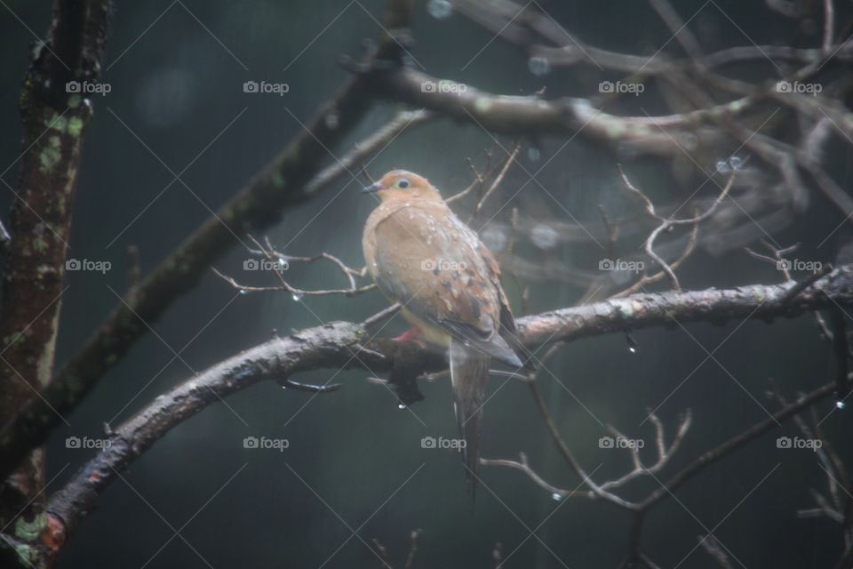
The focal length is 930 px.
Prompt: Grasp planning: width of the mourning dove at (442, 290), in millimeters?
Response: 89 millimeters

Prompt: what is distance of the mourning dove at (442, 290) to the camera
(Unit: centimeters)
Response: I'd estimate 73.3 centimeters.

